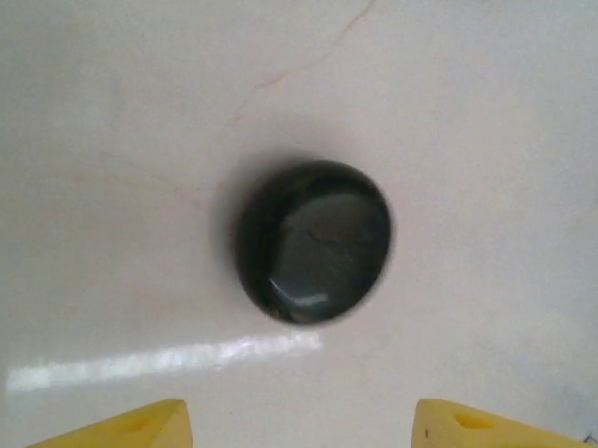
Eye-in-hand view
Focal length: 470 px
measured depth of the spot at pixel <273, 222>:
0.122 meters
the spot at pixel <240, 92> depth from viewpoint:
0.124 meters
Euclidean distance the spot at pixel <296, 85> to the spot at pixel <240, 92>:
0.017 meters
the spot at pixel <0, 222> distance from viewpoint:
0.105 meters
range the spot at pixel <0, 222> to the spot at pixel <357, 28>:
0.105 meters
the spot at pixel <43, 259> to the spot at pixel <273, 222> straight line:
0.056 meters
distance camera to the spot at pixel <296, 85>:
0.132 meters
